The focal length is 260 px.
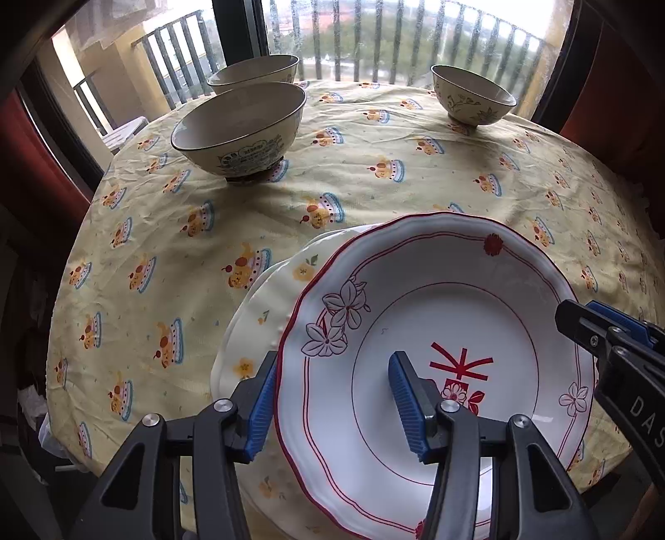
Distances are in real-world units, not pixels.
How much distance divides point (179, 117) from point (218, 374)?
0.436m

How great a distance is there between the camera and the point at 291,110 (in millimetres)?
194

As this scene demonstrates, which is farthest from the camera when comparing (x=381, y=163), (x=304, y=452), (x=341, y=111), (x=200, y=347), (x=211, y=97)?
(x=211, y=97)

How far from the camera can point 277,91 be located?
0.196m

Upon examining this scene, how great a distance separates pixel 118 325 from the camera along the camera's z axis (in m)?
0.172

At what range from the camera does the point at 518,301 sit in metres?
0.124

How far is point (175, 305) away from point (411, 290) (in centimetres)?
17.7

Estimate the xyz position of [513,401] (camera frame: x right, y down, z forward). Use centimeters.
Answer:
(10.2, 6.3, 11.1)

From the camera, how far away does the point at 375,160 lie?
9.27 inches

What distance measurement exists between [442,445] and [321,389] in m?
0.057

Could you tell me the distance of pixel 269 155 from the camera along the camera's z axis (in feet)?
0.604

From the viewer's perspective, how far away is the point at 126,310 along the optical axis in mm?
177

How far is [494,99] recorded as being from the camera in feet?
0.790

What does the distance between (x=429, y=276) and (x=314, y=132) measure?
22.8cm

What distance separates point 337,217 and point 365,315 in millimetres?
104

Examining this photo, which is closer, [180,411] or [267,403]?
[267,403]

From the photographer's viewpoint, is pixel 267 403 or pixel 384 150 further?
pixel 384 150

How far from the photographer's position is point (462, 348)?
0.414 feet

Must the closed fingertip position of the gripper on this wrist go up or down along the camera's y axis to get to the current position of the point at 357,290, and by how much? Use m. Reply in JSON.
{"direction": "up", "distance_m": 0.035}

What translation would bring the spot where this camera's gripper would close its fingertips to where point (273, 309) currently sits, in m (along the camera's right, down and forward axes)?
(-0.033, -0.025, 0.003)

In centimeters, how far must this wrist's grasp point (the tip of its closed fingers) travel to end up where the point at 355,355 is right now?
1.4

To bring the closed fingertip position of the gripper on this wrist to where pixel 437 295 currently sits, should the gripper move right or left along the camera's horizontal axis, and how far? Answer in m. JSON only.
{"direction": "right", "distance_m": 0.057}

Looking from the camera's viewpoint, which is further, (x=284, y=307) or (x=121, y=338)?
(x=121, y=338)

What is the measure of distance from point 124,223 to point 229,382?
9.84 inches

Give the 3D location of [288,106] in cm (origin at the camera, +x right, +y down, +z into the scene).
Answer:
(-4.5, -17.7, 19.5)

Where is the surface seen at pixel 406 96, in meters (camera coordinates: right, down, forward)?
(0.112, -0.305, 0.304)

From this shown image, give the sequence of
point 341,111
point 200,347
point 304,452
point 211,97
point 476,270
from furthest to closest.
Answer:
point 211,97 → point 341,111 → point 200,347 → point 476,270 → point 304,452
